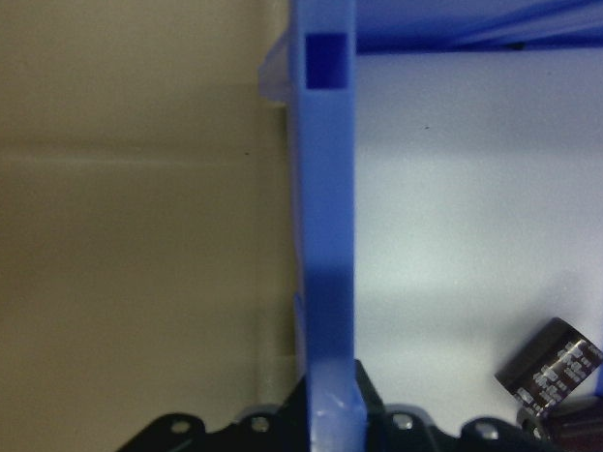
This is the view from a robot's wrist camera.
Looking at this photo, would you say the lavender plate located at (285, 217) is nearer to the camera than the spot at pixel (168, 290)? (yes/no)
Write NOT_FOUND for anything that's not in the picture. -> NOT_FOUND
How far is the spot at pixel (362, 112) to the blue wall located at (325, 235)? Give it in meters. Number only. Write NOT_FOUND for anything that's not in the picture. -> 0.135
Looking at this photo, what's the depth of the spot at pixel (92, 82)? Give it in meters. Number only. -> 0.244
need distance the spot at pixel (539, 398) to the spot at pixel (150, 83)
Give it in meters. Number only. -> 0.268
